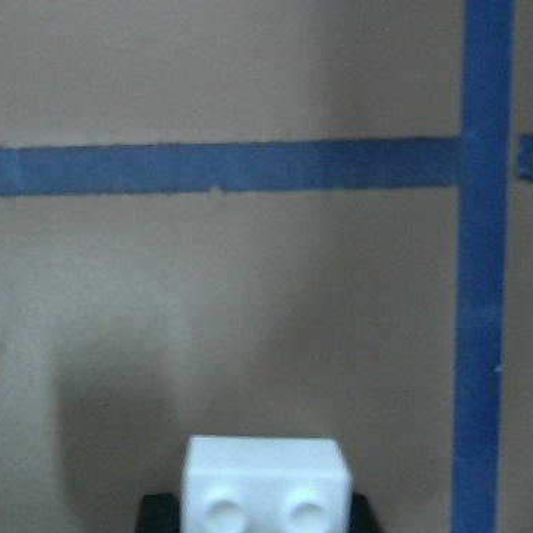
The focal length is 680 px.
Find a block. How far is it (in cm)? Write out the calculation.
Position in the image: (264, 500)
Opposite edges: (182, 527), (346, 532)
Apparent size = √((346 − 182)² + (532 − 527)²) = 164 px
Actual size ≈ 3.5 cm
Distance = focal length × actual size ÷ apparent size = 680 × 3.5 ÷ 164 = 14.5 cm
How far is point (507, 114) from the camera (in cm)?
14.8
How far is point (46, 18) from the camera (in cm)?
14.8
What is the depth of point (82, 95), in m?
0.15
